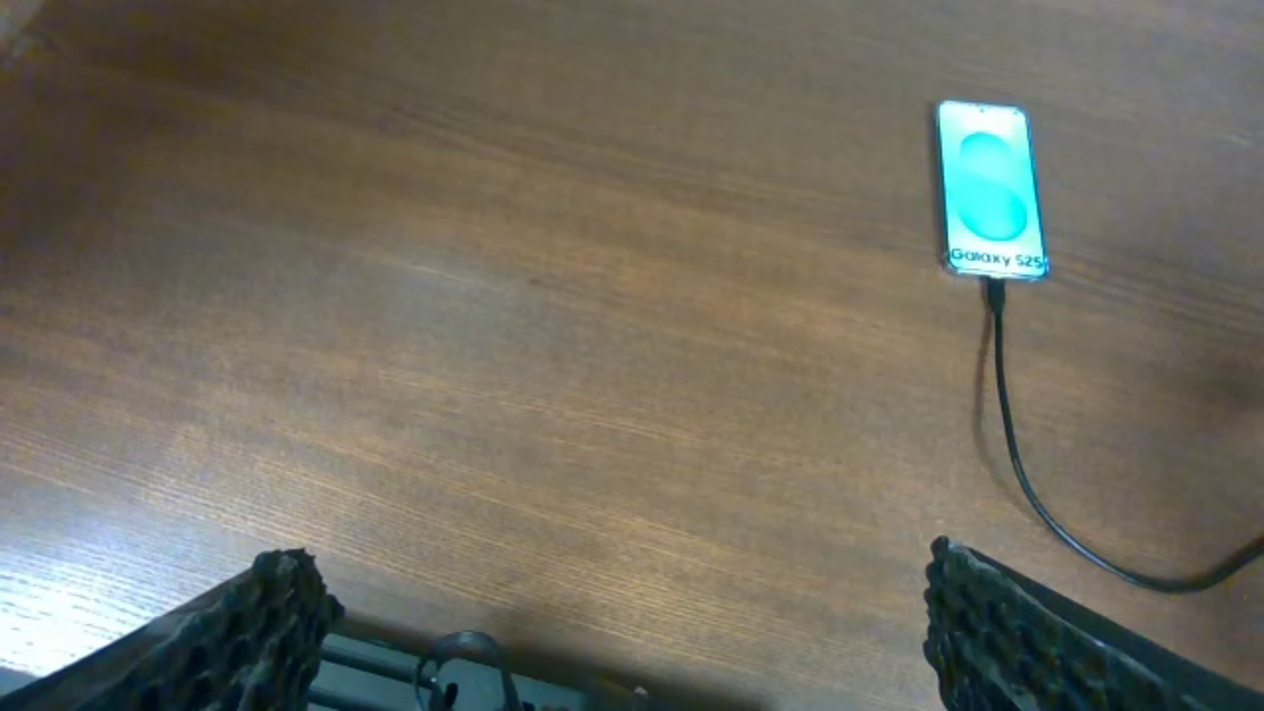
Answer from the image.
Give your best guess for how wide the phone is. Around 7 cm across.
